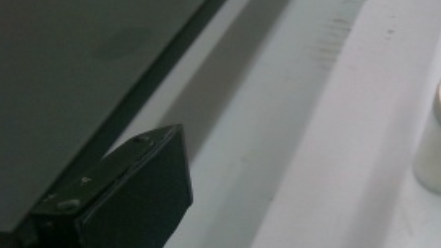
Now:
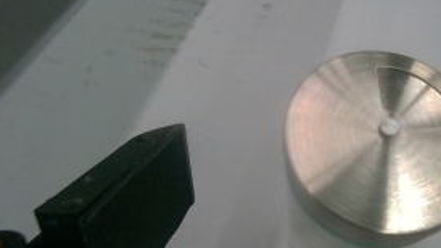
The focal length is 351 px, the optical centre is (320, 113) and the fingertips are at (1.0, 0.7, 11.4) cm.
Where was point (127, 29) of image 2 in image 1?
[304, 46]
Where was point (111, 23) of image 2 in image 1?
[292, 42]
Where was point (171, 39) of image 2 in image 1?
[332, 52]
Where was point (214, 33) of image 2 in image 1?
[358, 48]
